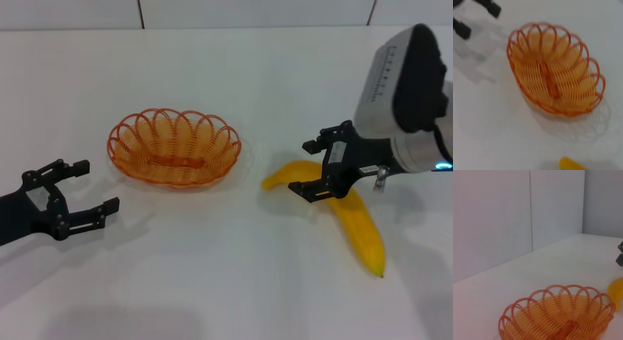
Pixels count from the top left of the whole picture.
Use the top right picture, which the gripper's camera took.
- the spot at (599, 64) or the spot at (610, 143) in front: the spot at (610, 143)
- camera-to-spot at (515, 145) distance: 0.262 meters
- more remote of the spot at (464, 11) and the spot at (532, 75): the spot at (464, 11)
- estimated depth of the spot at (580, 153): 0.266 meters
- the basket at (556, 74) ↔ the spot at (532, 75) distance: 0.038 meters
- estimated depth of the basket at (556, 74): 0.336 meters
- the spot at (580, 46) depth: 0.340 meters
